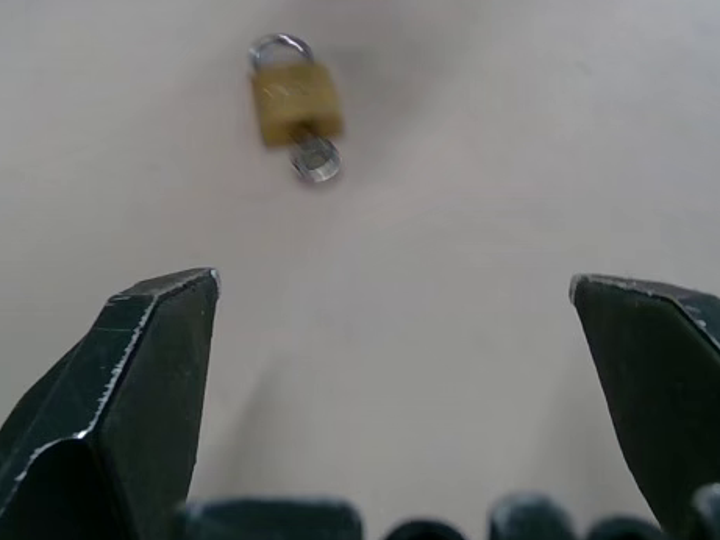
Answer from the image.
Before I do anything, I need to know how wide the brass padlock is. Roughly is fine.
About 2 cm

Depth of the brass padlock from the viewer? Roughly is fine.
About 17 cm

